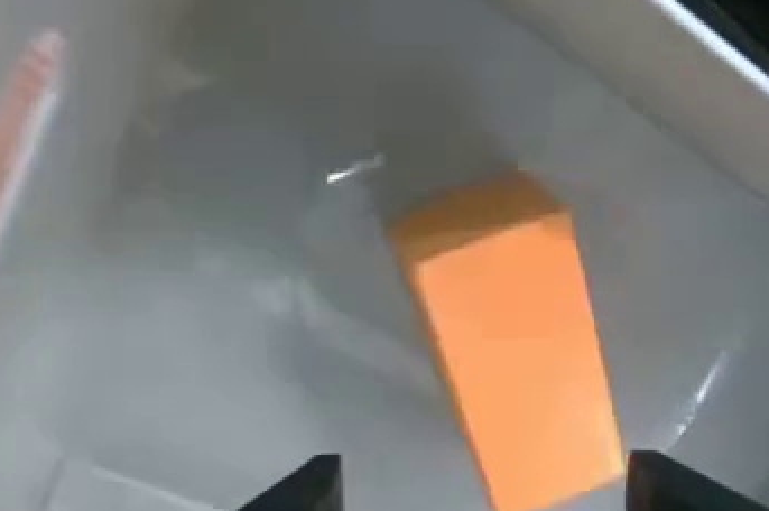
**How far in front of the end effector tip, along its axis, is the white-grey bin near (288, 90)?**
Estimated 2.0 inches.

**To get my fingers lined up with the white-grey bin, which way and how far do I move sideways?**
1.4 inches to the left, more or less.

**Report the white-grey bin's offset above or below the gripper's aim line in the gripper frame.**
2.2 inches up.

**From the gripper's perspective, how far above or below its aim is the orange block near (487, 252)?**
A correction of 1.1 inches up.

